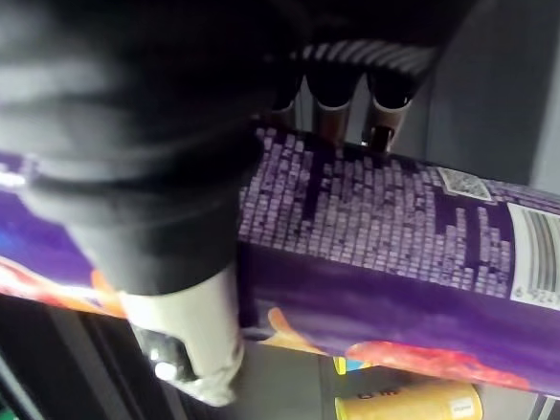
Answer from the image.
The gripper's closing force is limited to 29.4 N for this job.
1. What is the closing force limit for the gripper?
The closing force limit is 29.4 N.
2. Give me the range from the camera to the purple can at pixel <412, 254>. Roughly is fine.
8 cm
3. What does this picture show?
A close-up from a robot's gripper, with dark and pale gripper parts in front of a printed package and a few other items behind.
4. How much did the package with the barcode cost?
Can't tell from the photo.
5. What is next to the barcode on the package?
Small printed text and a square code.
